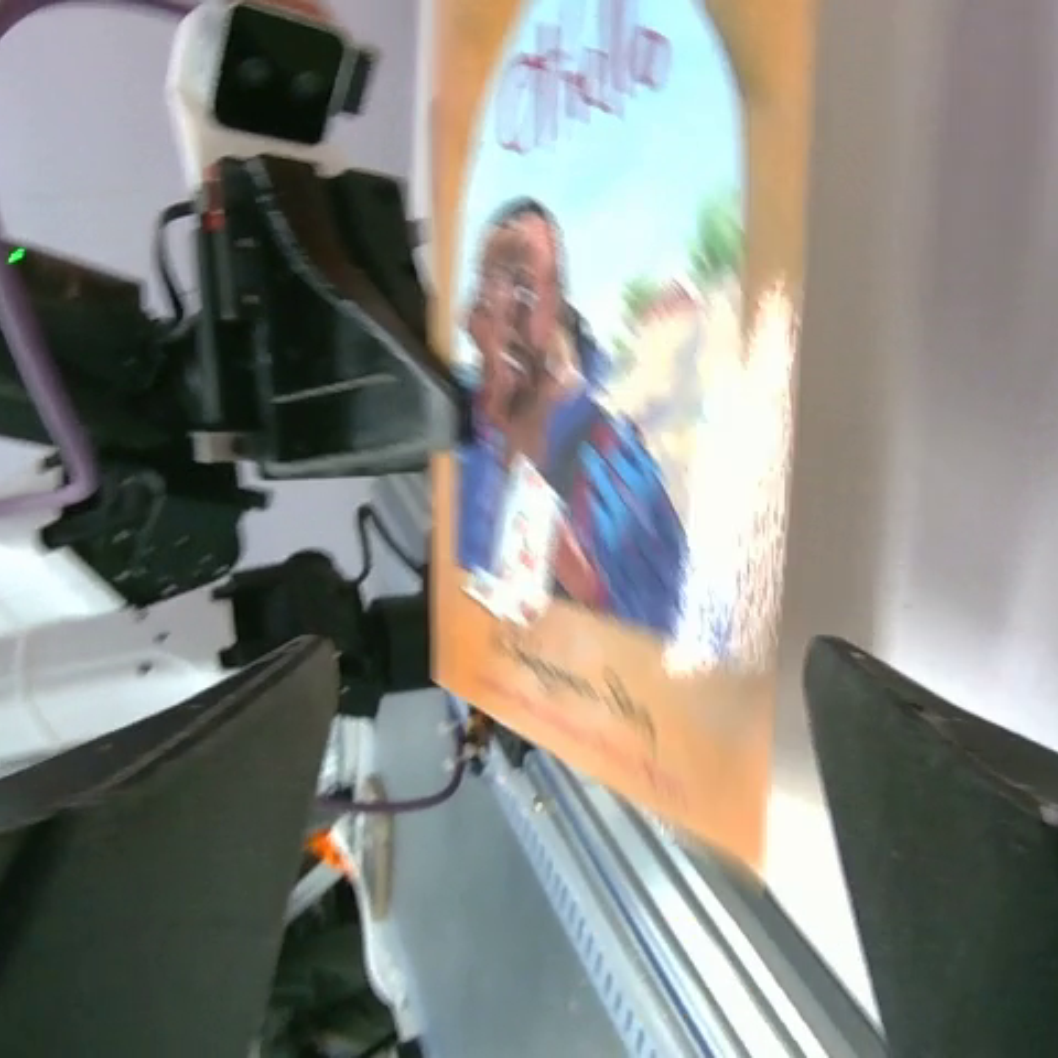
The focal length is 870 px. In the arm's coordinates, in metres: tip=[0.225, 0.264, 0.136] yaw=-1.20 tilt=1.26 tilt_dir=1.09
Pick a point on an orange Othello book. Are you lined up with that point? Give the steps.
Orange Othello book: at (618, 153)
Going straight down, the gripper lands at: (710, 639)
Offset right in the picture ≈ -0.026 m
Offset up in the picture ≈ 0.097 m
Picture right, in the arm's axes = (cos(yaw), sin(yaw)) = (cos(-1.20), sin(-1.20)) = (0.362, -0.932)
Picture up, in the arm's axes = (-sin(yaw), cos(yaw)) = (0.932, 0.362)
Move = offset right · picture right + offset up · picture up = -0.026 · (0.362, -0.932) + 0.097 · (0.932, 0.362) = (0.081, 0.059) m
New position = tip + move = (0.225, 0.264) + (0.081, 0.059) = (0.306, 0.323) m
Length of the move = √(0.081² + 0.059²) = 0.100 m
Lined up (within 0.02 m)? 0.100 ≥ 0.02, so no
